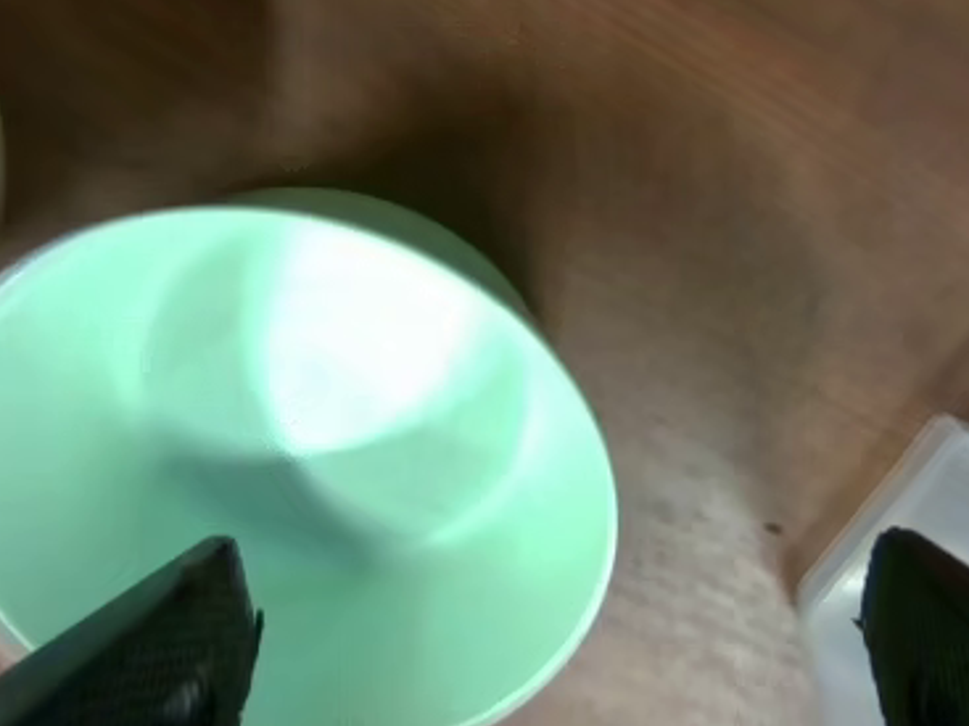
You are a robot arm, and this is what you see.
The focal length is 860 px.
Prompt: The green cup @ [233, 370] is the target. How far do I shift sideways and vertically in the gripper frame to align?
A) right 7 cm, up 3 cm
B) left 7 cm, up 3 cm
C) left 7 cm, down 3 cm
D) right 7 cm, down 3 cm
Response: C

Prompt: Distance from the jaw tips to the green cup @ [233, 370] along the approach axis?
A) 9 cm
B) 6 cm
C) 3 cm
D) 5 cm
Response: A

